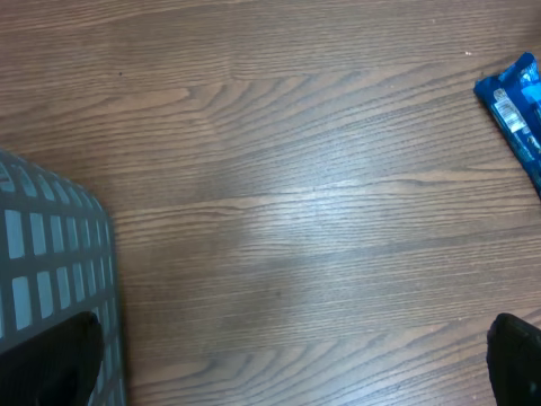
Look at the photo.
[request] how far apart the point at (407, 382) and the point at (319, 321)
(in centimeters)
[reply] Roughly 11.5 cm.
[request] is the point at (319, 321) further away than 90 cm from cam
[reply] Nope
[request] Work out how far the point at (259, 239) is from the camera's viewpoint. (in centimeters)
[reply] About 38.8 cm.
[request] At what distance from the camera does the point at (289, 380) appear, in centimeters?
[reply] It's 38.0 cm away.
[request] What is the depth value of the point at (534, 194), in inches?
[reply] That's 15.4 in.
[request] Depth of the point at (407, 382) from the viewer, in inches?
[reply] Roughly 14.9 in from the viewpoint.
